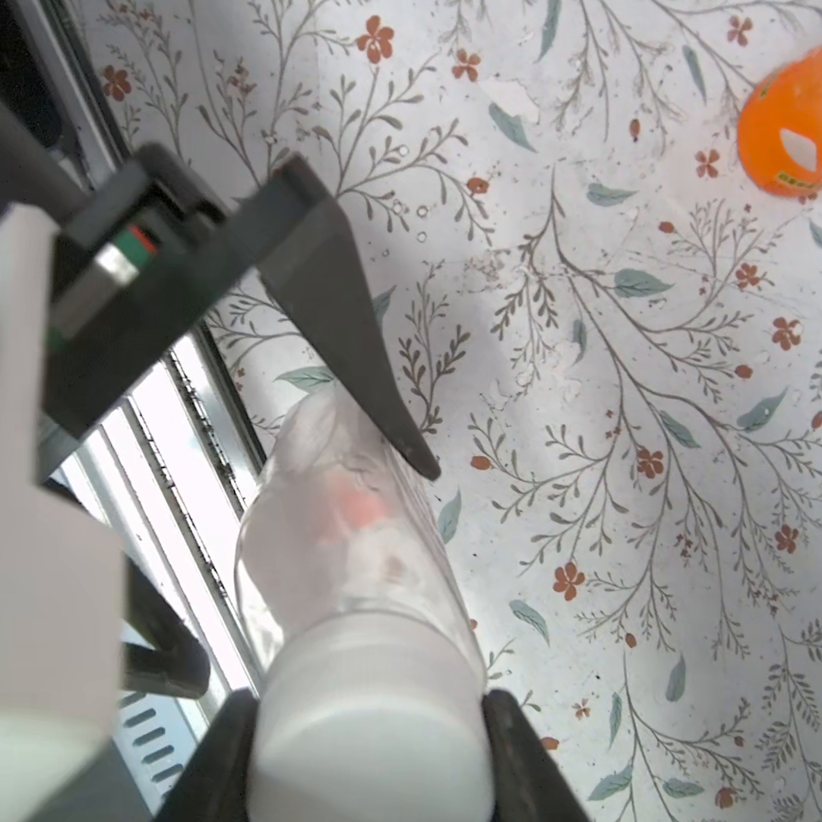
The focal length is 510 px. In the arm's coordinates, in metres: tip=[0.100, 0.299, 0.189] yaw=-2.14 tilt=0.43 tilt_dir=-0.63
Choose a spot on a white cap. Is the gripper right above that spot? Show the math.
White cap: at (370, 791)
Going straight down, the gripper lands at: (374, 724)
Error right in the picture ≈ -0.001 m
Error up in the picture ≈ 0.001 m
Picture right, in the arm's axes = (cos(yaw), sin(yaw)) = (cos(-2.14), sin(-2.14)) = (-0.539, -0.842)
Picture up, in the arm's axes = (-sin(yaw), cos(yaw)) = (0.842, -0.539)
Move = error right × picture right + error up × picture up = -0.001 × (-0.539, -0.842) + 0.001 × (0.842, -0.539) = (0.001, 0.000) m
New position = tip + move = (0.100, 0.299) + (0.001, 0.000) = (0.101, 0.299) m
Distance to move = √(0.001² + 0.000²) = 0.001 m
Lined up (within 0.02 m)? 0.001 < 0.02, so yes
